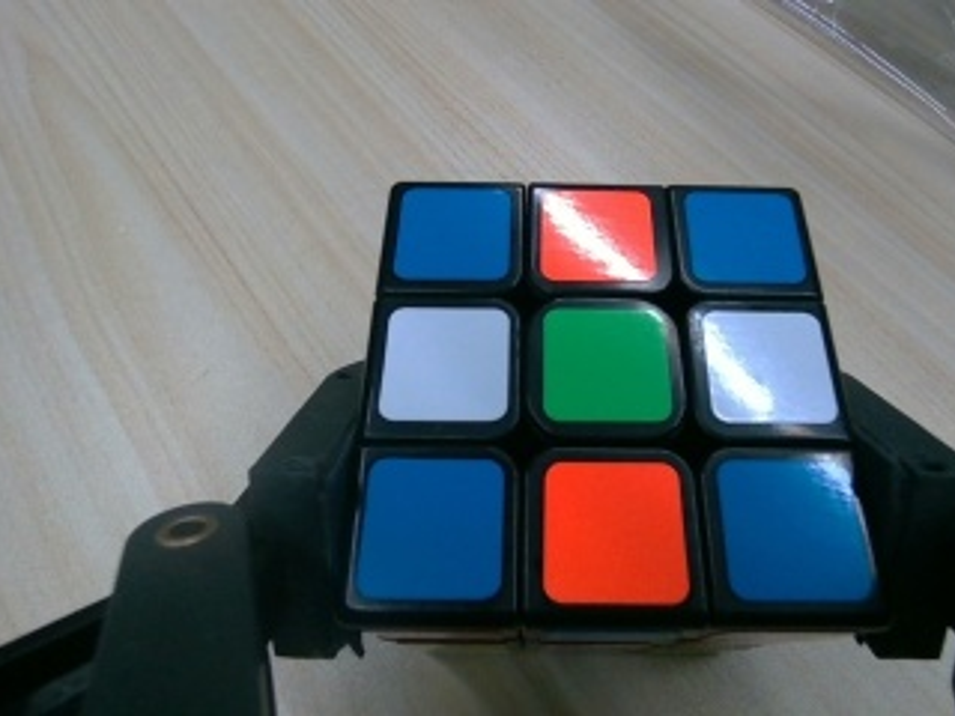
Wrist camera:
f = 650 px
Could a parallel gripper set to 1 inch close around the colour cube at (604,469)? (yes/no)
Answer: no
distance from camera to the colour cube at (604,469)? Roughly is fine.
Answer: about 3 inches
